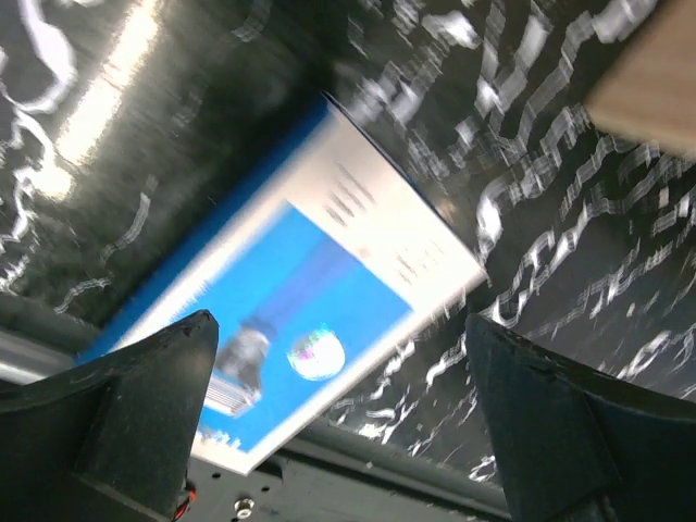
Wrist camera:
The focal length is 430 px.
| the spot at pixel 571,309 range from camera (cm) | 29.9 |
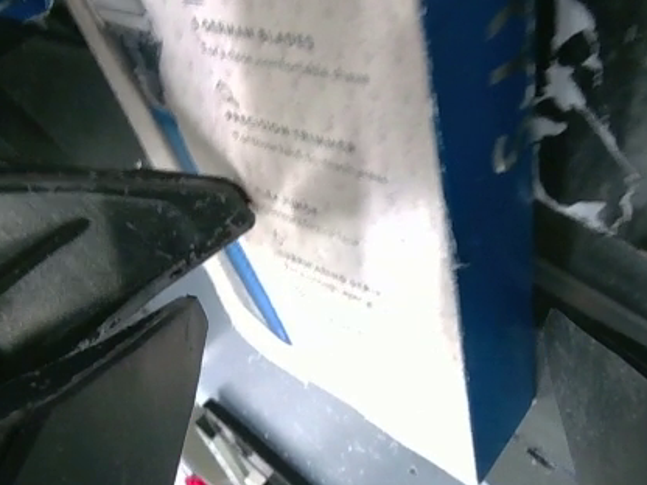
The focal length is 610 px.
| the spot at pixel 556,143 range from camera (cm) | 12.1 |
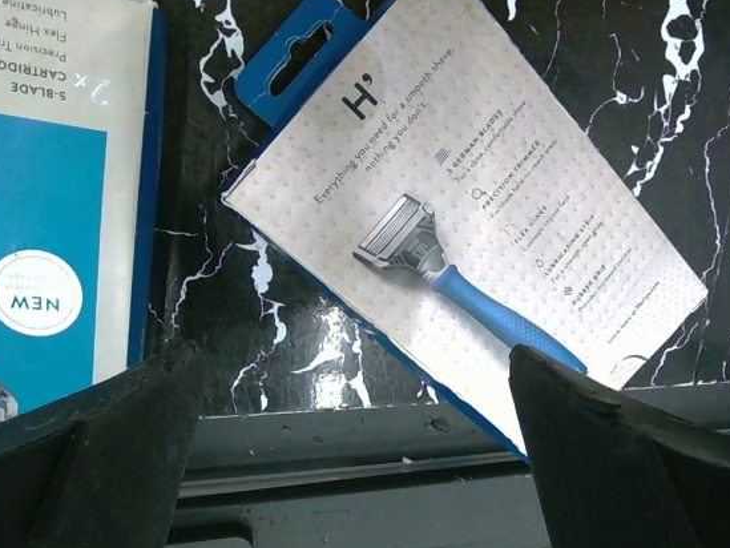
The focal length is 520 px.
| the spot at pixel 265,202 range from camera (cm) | 17.7 |
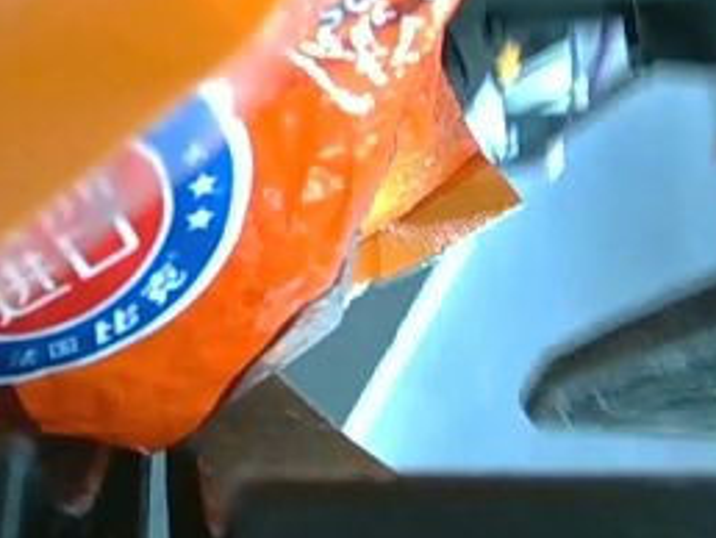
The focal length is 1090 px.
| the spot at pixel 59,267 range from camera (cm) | 7.7 |
